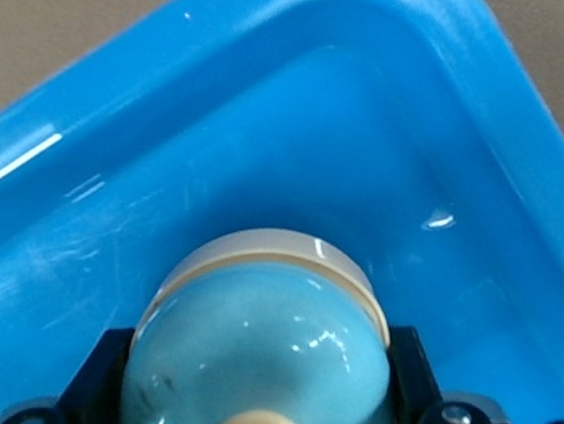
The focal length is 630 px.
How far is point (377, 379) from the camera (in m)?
0.126
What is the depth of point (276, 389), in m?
0.117
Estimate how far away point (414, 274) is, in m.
0.163
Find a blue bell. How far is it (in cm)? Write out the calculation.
Position in the image: (260, 374)
Endpoints: (124, 369), (389, 369)
Apparent span = 389 − 124 = 265 px
Actual span ≈ 5.4 cm
Distance from the camera = focal length × actual span ÷ apparent span = 630 × 5.4 ÷ 265 = 12.8 cm
